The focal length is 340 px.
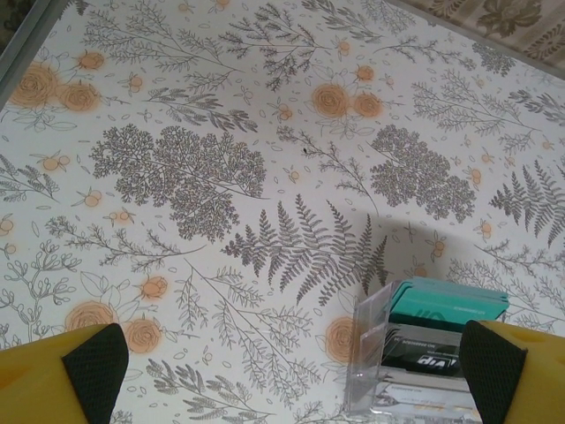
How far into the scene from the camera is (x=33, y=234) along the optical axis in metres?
0.282

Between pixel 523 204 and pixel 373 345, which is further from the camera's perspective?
pixel 523 204

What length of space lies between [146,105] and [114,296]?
176 mm

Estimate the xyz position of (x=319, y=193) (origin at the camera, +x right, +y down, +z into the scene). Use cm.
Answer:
(3.3, -1.8, 33.7)

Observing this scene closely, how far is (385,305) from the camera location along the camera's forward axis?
0.269 m

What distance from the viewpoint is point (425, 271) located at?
0.340 m

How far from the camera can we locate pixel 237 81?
34.8 cm

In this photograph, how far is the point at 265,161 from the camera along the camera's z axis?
33.4cm

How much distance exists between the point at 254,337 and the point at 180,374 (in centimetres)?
6.7

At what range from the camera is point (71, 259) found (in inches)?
11.16

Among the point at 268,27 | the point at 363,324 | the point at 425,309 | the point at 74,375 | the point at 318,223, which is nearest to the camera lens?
the point at 74,375

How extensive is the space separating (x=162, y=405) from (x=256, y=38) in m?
0.357

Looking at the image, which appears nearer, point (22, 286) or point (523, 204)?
point (22, 286)

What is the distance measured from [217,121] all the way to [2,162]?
186 millimetres

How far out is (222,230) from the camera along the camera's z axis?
0.312 m

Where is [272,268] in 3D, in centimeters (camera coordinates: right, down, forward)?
(-1.2, 5.0, 31.3)

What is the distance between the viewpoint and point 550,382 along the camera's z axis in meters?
0.063
